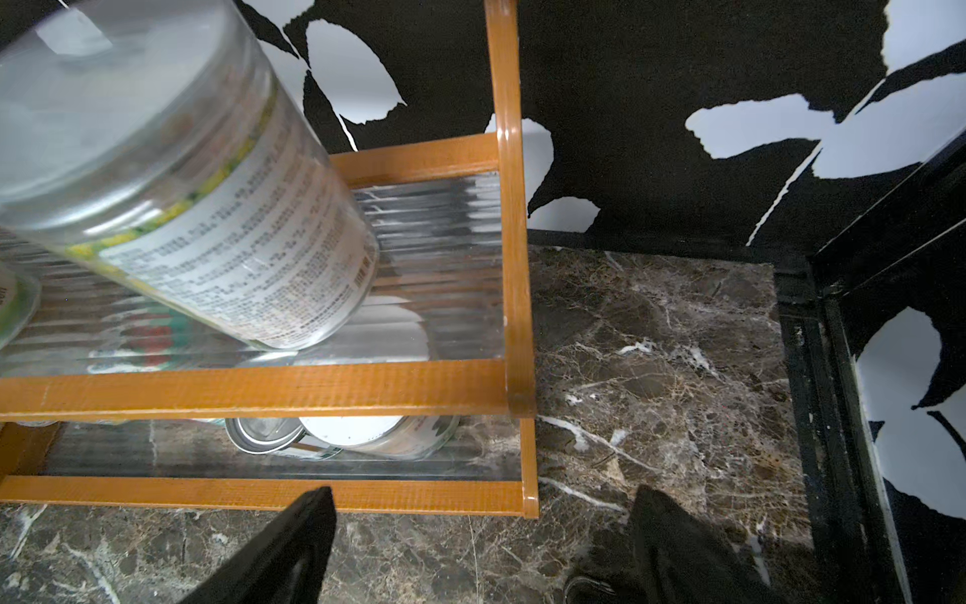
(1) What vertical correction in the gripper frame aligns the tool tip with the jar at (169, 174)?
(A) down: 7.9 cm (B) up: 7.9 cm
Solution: B
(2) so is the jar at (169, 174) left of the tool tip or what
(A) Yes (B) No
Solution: A
